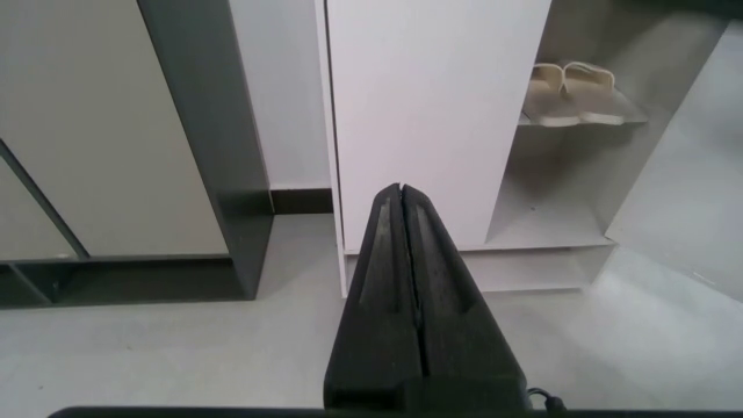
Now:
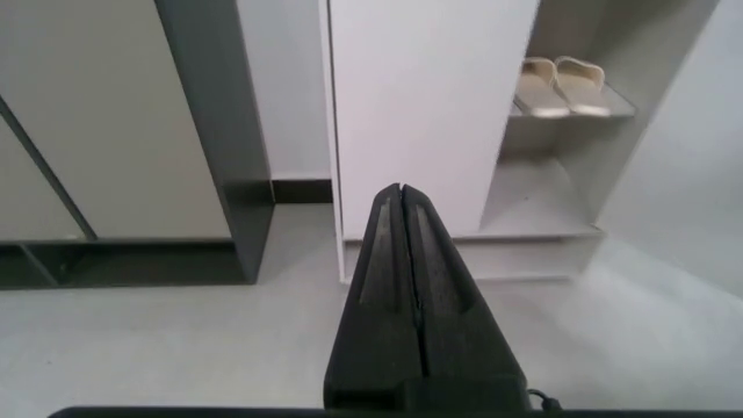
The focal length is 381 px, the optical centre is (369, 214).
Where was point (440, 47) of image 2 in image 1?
[444, 54]
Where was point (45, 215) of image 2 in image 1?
[35, 233]
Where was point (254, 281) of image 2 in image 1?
[254, 297]
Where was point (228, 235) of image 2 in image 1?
[224, 250]
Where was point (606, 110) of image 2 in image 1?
[618, 117]
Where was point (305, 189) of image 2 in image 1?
[305, 200]
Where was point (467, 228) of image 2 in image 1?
[473, 239]
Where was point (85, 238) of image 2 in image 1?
[77, 257]
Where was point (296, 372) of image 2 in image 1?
[297, 393]
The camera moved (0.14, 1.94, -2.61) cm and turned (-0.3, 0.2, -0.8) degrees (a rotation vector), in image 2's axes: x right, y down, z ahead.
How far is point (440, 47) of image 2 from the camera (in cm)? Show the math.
Same point in image 1: (444, 54)
Lens distortion: small
Without the rotation = (444, 54) rotated by (0.3, -0.2, 0.8) degrees = (445, 53)
Parallax in y = 53 − 47 = 6 px, too small to triangulate
Depth ≈ 48.1 cm
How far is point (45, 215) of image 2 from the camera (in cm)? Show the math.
Same point in image 1: (35, 233)
Lens distortion: small
Without the rotation = (35, 233) rotated by (0.3, -0.2, 0.8) degrees = (32, 226)
Parallax in x = 32 − 45 = -13 px
Pixels from centre = 32 − 369 = -337 px
Depth = (focal length × move right − pixels from centre × move ahead) / parallax = (381 × 0.14 − (-337) × (-2.61)) / (-13) = (53.34 − 879.57) / (-13) = -826.23 / (-13) = 63.6 cm
